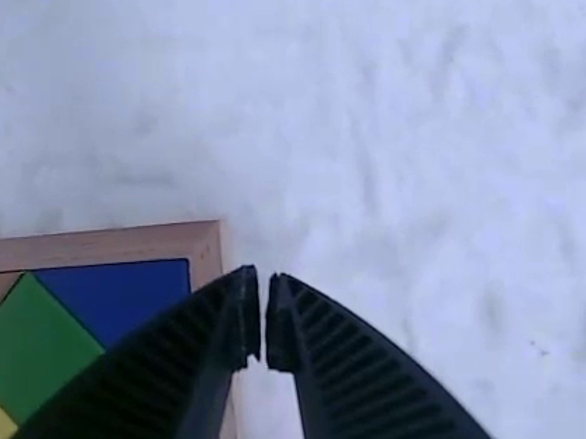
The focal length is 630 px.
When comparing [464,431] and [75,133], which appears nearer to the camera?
[464,431]

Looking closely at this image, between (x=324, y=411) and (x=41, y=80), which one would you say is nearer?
(x=324, y=411)

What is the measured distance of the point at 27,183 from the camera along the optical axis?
200 millimetres

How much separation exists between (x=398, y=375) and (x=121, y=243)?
0.109 meters

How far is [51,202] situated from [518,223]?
0.138 meters

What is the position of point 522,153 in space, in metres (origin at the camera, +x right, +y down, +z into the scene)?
(0.060, -0.017, 0.168)

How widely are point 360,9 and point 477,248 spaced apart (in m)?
0.073

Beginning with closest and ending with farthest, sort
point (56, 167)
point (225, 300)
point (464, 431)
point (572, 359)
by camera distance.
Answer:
point (464, 431), point (225, 300), point (572, 359), point (56, 167)

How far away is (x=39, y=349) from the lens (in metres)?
0.188

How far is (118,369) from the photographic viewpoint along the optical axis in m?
0.100

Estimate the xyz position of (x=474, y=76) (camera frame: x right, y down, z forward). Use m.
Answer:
(0.048, -0.038, 0.170)

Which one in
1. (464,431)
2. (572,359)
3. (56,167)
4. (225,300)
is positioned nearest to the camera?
(464,431)

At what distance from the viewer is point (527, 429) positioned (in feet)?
0.558

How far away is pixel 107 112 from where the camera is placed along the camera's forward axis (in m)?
0.193

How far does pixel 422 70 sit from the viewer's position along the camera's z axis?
0.568 feet

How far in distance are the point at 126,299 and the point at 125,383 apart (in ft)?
0.291

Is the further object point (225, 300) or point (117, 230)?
point (117, 230)

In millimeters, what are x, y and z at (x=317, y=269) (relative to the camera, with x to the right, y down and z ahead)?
(7, 14, 181)

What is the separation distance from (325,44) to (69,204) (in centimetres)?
9.3

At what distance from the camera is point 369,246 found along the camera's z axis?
6.98 inches

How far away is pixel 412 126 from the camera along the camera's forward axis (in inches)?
6.85

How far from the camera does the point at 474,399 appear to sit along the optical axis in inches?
6.80

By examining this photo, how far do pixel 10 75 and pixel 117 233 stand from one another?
66mm
